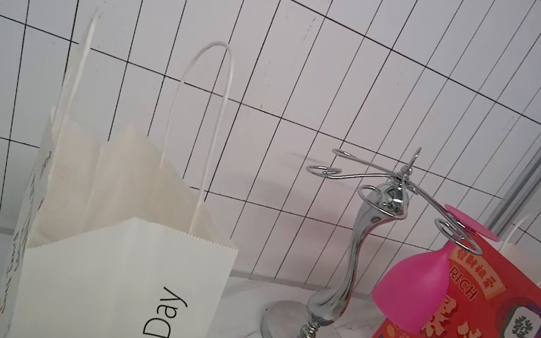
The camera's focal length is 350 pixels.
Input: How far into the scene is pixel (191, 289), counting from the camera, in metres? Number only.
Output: 0.224
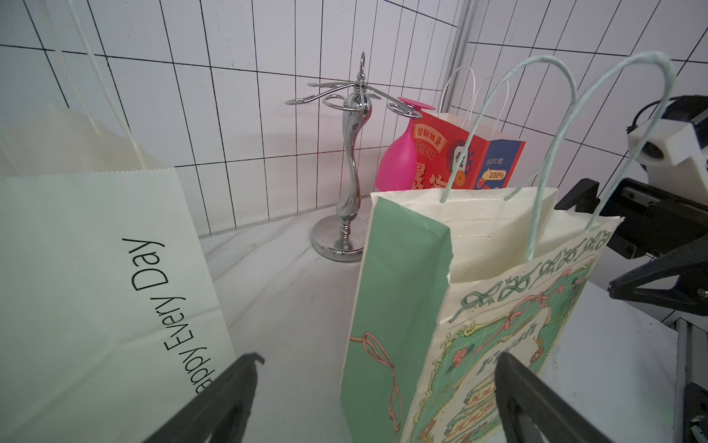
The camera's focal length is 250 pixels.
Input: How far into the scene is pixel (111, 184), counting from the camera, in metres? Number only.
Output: 0.138
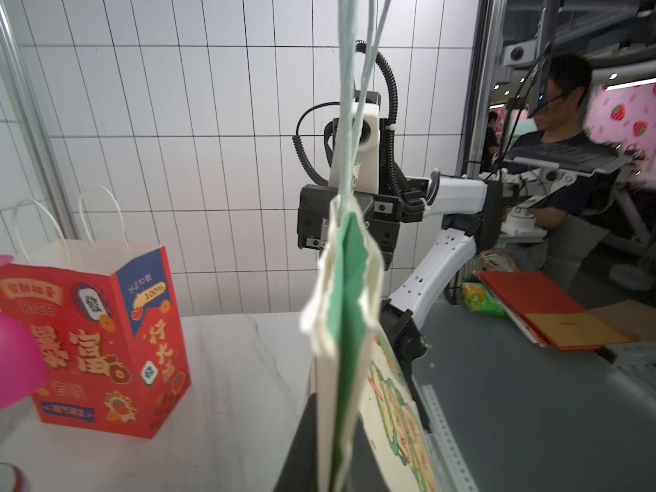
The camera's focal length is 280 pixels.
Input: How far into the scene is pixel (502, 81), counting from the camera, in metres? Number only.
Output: 0.626
